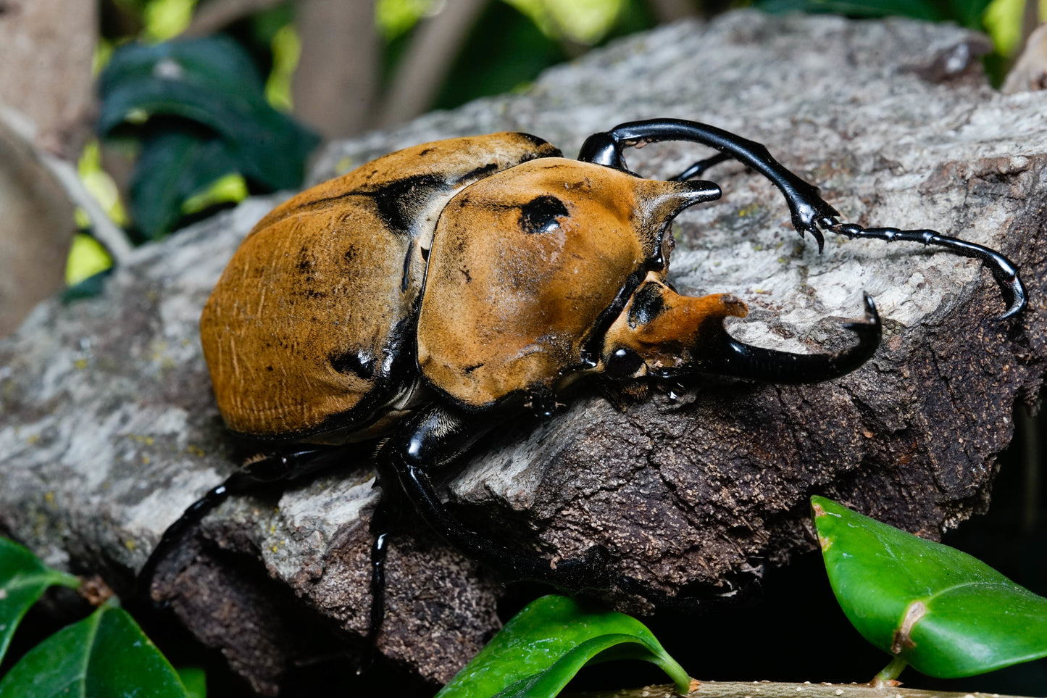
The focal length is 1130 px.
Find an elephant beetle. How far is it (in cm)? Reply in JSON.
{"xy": [485, 314], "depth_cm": 12.3}
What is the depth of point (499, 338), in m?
0.12
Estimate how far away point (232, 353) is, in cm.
14.4
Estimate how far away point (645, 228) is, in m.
0.12
